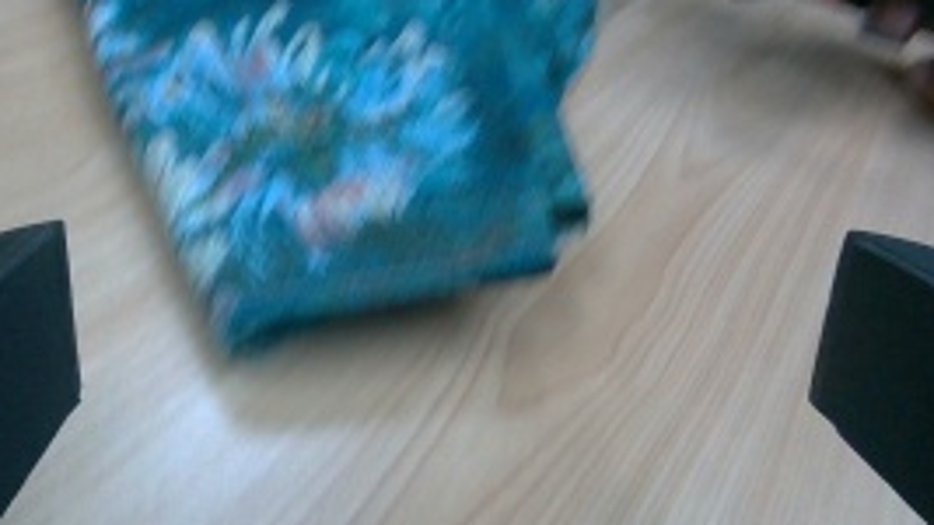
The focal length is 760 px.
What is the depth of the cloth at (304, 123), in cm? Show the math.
True size ≈ 12.3 cm
Edges: (111, 106), (568, 147)
Size in the image = √((568 - 111)² + (147 - 106)²) = 459 px
Depth = focal length × true size / size in the image = 760 × 12.3 / 459 = 20.4 cm
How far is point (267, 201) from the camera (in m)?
0.175
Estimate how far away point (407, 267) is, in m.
0.158
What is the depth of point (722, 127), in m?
0.276
